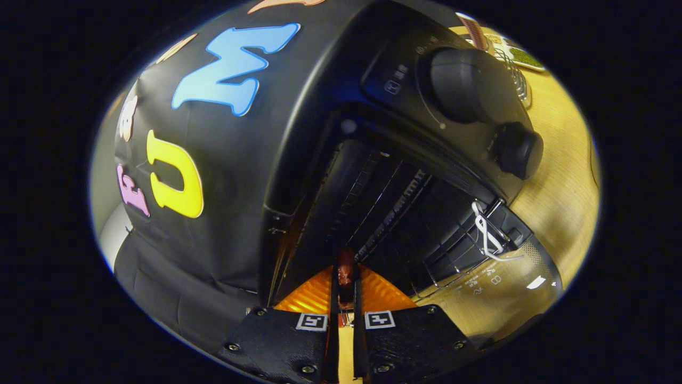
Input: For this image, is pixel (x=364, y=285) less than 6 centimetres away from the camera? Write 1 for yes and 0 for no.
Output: 0
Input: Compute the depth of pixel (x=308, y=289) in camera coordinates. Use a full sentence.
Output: The distance from the camera to pixel (x=308, y=289) is 9.5 centimetres.
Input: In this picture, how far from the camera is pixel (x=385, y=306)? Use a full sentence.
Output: Along the camera's viewing axis, pixel (x=385, y=306) is 7.5 centimetres out.
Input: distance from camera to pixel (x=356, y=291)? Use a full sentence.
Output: In this image, the depth of pixel (x=356, y=291) is roughly 9.1 centimetres.
